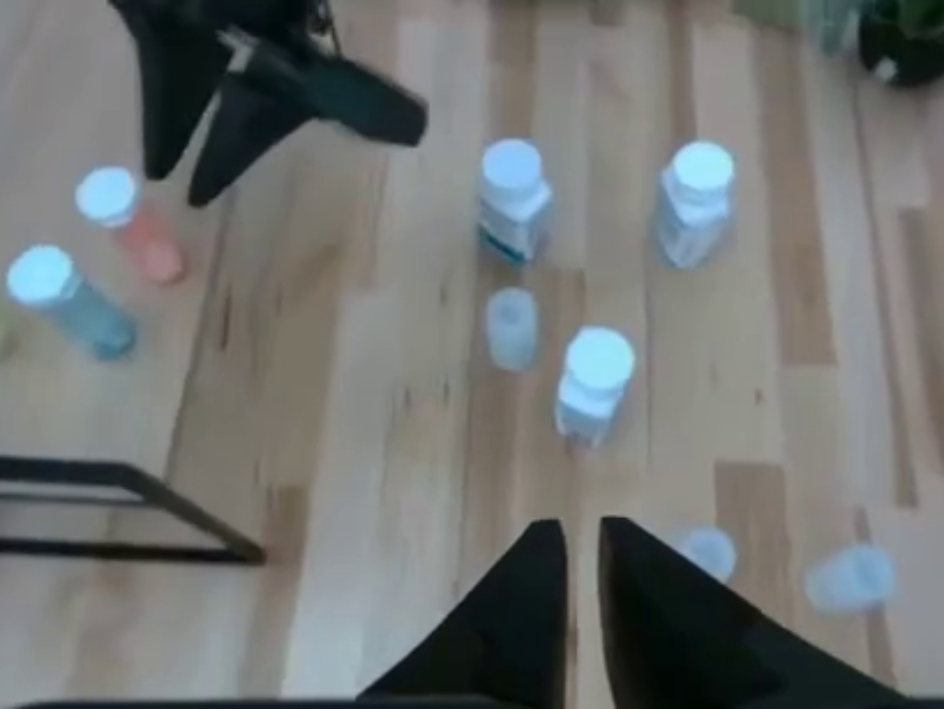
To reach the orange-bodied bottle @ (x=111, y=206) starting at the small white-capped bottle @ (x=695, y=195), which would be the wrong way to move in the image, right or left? right
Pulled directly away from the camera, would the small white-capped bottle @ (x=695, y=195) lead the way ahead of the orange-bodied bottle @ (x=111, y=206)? yes
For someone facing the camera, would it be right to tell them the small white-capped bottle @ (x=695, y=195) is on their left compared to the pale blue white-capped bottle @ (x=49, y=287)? yes
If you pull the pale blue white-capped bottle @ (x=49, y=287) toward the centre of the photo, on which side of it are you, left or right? right
